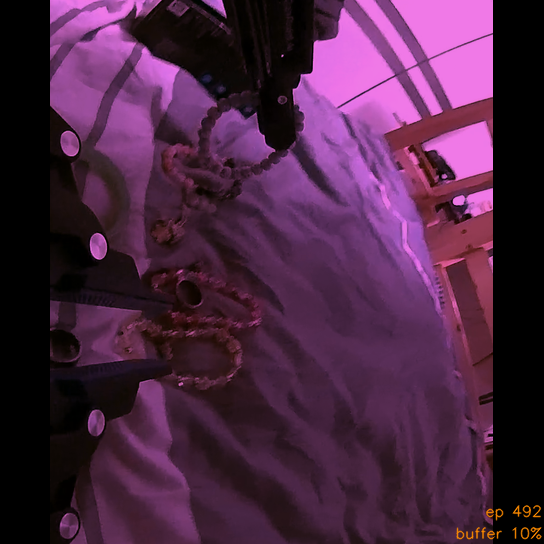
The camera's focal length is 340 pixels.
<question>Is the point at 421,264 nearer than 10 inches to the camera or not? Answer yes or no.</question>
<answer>no</answer>
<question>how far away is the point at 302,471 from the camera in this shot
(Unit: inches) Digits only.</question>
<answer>7.4</answer>
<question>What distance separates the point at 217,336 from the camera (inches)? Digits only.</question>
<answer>7.7</answer>
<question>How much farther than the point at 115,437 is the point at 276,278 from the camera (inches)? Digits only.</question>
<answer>5.9</answer>
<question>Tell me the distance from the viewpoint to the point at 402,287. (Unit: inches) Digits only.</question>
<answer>18.2</answer>
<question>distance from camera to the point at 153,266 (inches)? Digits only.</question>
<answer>7.4</answer>
